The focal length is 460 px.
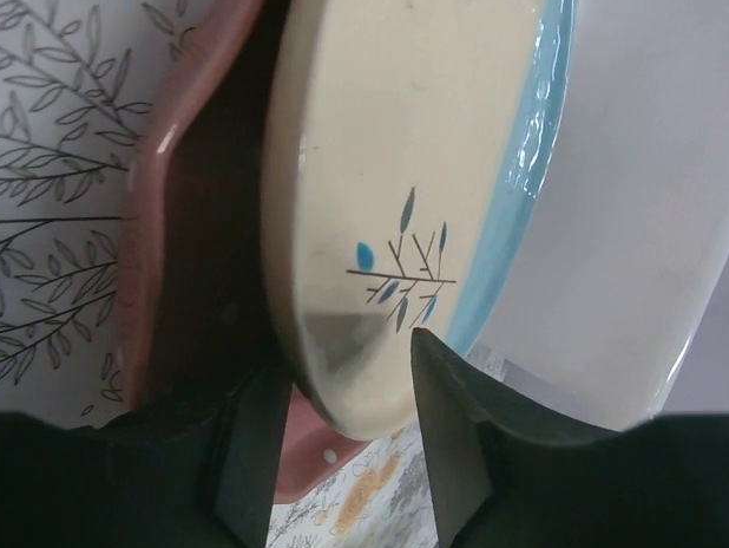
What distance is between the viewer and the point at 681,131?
249 mm

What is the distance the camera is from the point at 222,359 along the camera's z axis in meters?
0.131

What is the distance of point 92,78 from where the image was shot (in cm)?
8.7

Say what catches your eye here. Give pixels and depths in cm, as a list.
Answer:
- cream-and-blue plate (387, 171): 11.8 cm
- pink plate (181, 230): 10.5 cm

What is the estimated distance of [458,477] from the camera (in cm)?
8.5

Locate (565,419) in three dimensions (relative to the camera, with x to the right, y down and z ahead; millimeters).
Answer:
(34, 24, 77)

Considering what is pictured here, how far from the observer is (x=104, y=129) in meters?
0.092

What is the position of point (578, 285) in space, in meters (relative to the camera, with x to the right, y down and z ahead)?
(0.125, 0.007, 0.271)

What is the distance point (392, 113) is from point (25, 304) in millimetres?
90

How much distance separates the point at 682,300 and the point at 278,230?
0.741ft

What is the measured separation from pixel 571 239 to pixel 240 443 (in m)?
0.249

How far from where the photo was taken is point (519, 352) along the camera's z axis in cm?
29.2

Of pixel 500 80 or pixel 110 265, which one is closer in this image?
pixel 110 265

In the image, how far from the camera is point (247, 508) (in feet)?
0.302

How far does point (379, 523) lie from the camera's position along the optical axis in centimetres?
36.4

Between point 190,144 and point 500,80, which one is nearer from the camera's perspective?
point 190,144

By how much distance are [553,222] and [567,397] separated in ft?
0.347

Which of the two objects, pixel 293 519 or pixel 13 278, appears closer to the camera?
pixel 13 278
